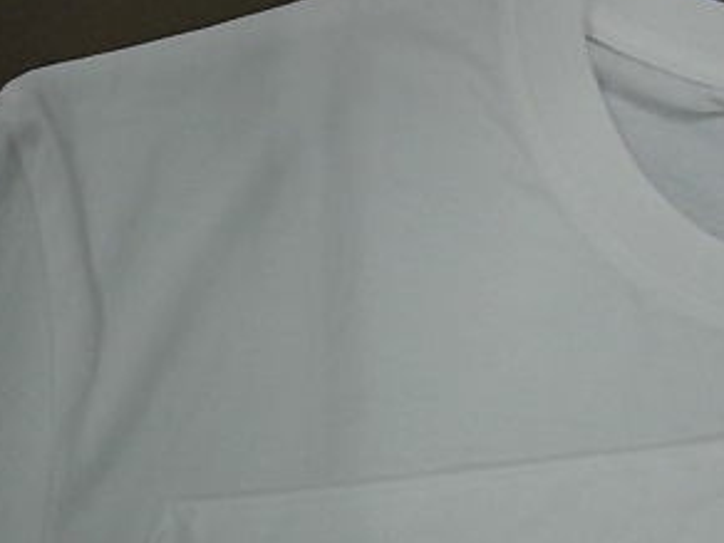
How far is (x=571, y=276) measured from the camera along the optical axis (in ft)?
1.127

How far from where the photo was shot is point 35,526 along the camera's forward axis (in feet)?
1.092

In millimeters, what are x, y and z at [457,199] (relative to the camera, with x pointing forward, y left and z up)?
(346, -29, 22)

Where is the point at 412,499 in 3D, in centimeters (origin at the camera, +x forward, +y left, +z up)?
(33.5, -1.5, -6.6)

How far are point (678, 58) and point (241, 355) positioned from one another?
0.161 meters

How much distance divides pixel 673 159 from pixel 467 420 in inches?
3.96

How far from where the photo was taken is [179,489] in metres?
0.334

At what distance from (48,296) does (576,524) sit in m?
0.168

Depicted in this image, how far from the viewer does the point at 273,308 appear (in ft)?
1.119

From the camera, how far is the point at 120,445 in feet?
1.102

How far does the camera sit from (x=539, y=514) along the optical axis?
1.100 feet

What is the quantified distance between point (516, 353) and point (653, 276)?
47mm

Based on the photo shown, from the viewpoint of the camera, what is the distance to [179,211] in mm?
344

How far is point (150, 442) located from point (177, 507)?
0.020 m

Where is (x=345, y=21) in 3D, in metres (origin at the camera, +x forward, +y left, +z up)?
(0.352, 0.005, 0.078)

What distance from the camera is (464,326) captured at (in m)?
0.342

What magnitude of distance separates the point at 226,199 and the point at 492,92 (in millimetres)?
87

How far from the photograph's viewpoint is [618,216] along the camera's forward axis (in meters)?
0.345
